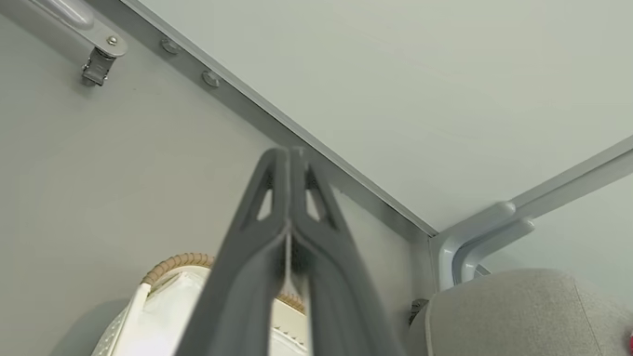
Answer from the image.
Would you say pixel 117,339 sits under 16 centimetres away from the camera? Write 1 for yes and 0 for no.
0
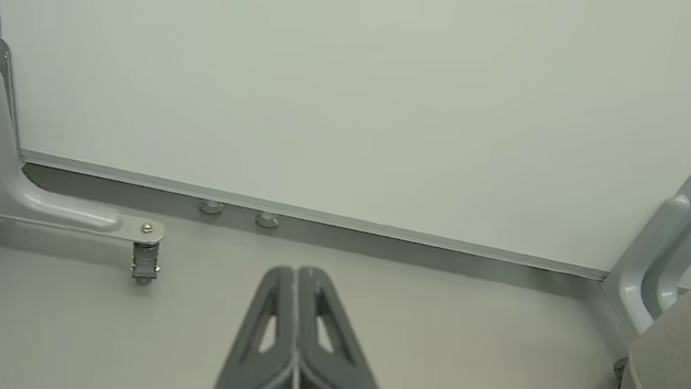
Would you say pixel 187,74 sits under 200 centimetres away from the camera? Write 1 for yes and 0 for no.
1
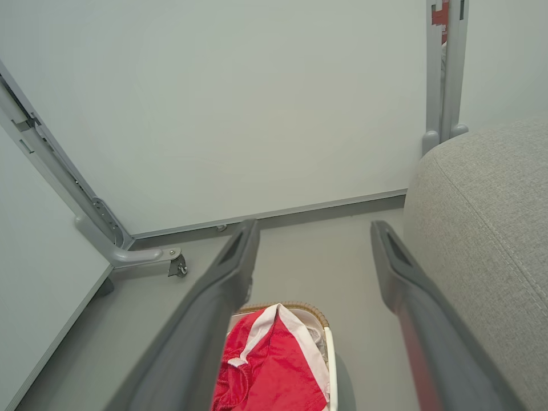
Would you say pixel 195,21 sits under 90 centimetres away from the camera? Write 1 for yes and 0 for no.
1
